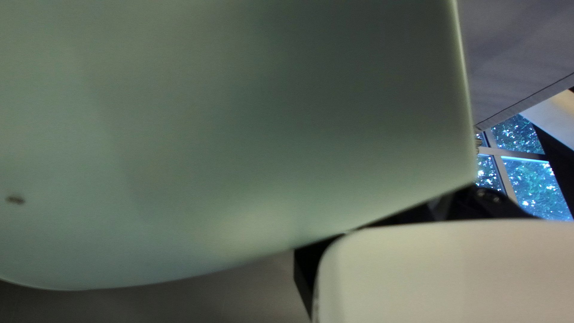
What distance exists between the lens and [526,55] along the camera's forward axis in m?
0.464

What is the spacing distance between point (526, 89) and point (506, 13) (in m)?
0.201

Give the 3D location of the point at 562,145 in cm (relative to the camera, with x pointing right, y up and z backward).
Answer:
(137.2, 7.7, -155.2)

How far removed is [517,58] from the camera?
1.549 ft

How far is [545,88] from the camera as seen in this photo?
53.2 cm

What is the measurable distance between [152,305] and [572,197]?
182.3 cm

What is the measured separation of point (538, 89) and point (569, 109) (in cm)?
116.1

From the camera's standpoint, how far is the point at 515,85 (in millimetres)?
530

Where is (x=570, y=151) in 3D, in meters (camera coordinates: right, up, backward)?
(1.392, 0.046, -1.528)

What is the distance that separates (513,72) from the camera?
0.501 metres

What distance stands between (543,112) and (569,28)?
4.251 ft

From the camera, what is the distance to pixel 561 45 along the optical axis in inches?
17.37

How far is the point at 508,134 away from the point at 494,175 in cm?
29.0

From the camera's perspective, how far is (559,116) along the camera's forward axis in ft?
4.609

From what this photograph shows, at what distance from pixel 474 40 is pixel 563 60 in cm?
14.9

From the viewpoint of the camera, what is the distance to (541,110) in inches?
56.04

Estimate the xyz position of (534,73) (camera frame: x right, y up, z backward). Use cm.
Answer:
(39.8, 13.9, -49.9)

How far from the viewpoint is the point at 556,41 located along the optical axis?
17.12 inches
